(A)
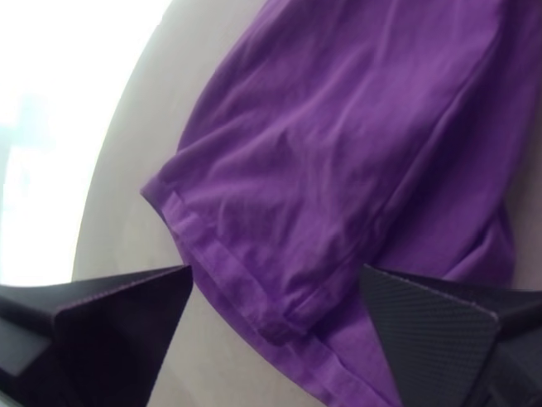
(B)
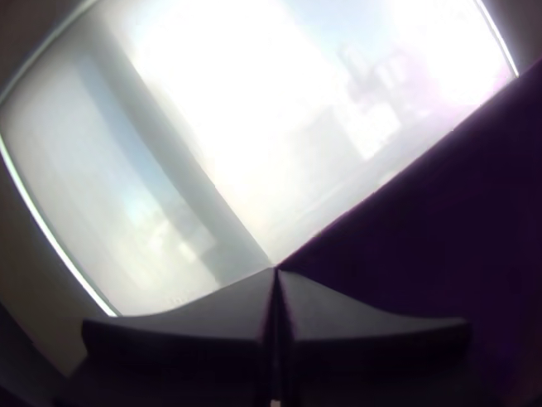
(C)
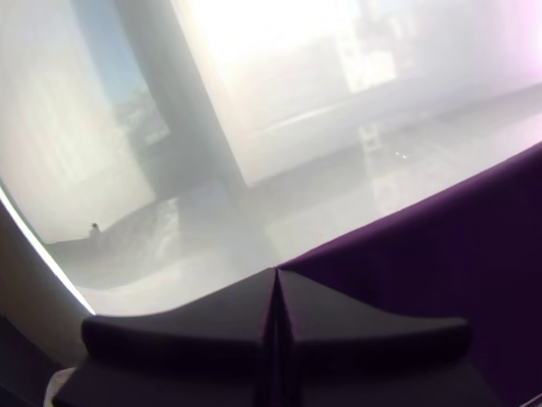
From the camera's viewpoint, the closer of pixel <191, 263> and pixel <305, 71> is pixel <305, 71>.
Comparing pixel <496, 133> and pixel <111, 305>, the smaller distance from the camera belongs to pixel <496, 133>.
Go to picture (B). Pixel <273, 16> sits 0.722 m from the camera.
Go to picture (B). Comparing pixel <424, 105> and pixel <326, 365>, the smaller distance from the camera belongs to pixel <326, 365>.
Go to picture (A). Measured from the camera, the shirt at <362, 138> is 0.116 m away.
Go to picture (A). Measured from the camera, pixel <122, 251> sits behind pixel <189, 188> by 0.081 m.
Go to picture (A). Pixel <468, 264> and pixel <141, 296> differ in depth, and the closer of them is pixel <141, 296>.
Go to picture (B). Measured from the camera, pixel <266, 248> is 0.847 m away.
